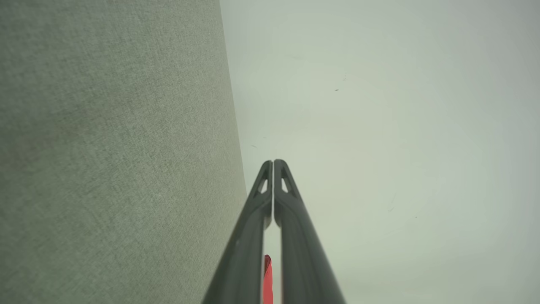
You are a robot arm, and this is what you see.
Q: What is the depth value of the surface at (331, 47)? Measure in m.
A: 0.442 m
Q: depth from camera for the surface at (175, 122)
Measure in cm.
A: 21.7 cm
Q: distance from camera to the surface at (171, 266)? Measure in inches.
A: 8.5 in
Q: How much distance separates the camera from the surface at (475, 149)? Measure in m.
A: 0.505 m
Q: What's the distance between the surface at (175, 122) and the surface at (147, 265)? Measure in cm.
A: 13.7 cm
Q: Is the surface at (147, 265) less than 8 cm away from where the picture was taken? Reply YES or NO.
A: NO
